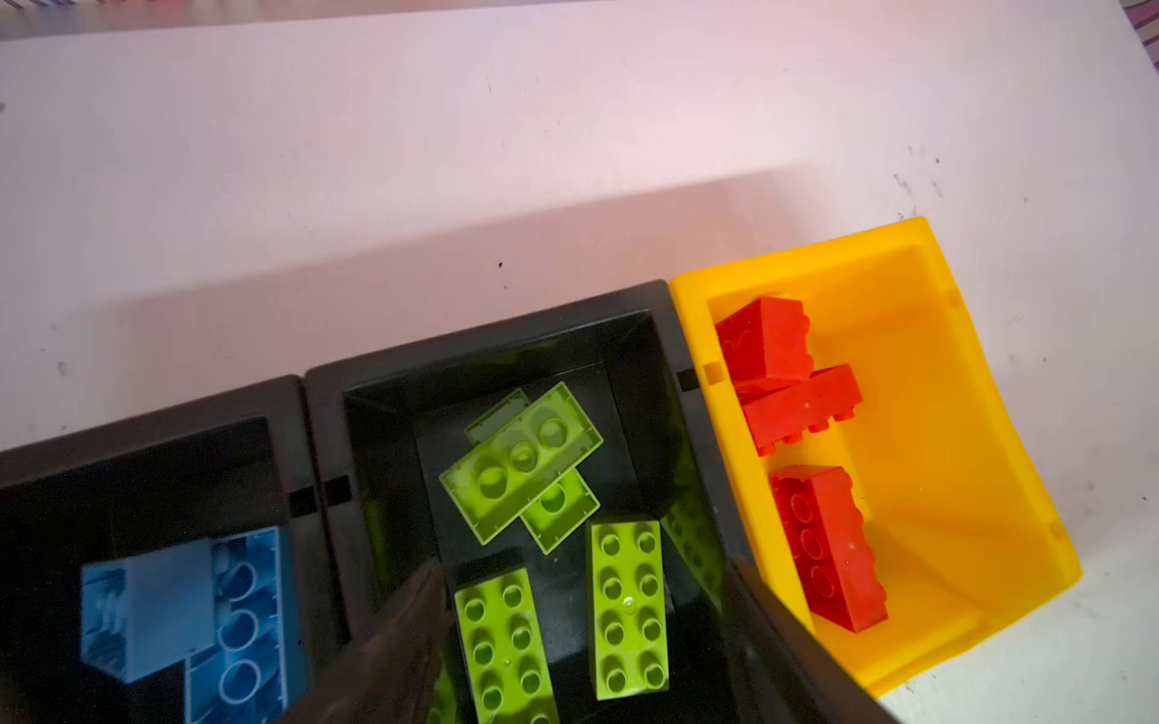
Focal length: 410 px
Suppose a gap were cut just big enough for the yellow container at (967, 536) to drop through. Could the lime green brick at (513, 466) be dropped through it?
yes
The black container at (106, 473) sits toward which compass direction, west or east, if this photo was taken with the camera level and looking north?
west
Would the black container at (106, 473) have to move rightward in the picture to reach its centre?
yes
